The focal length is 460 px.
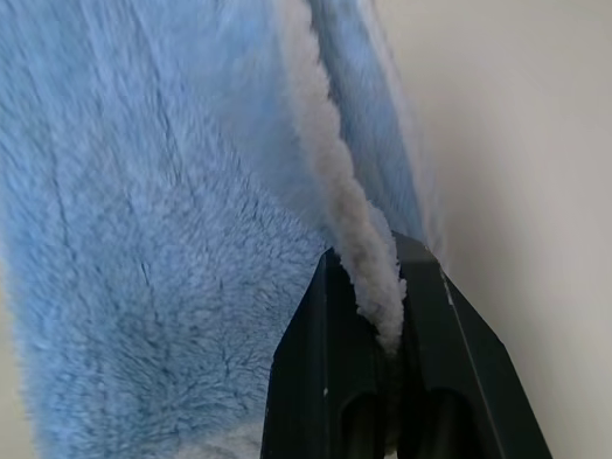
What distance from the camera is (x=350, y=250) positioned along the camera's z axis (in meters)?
0.070

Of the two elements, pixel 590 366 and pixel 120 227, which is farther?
pixel 590 366

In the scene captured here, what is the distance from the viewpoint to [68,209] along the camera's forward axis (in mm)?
97

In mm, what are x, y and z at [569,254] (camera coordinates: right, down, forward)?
(94, 9, 161)

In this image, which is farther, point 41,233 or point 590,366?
point 590,366

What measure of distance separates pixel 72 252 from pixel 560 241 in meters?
0.153

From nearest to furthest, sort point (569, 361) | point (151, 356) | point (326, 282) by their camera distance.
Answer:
point (326, 282) < point (151, 356) < point (569, 361)

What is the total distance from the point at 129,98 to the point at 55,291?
44 millimetres

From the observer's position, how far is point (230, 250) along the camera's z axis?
9.5 cm

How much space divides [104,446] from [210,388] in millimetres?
21

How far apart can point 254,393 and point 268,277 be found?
0.87 inches

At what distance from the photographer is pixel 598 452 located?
0.146 metres

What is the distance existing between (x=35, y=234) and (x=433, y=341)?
81mm

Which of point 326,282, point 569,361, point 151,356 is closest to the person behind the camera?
point 326,282

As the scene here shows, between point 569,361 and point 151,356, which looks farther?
point 569,361

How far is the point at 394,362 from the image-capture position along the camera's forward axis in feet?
0.208

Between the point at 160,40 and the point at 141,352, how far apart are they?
67 millimetres

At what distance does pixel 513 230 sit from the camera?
0.154 m

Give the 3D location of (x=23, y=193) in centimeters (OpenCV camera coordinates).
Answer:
(-5.9, -0.8, 9.7)

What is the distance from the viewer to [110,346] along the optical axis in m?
0.090

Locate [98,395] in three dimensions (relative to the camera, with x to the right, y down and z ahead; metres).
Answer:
(-0.039, 0.031, 0.087)

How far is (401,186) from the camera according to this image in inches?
4.34

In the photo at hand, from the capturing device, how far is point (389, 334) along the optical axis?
0.209ft
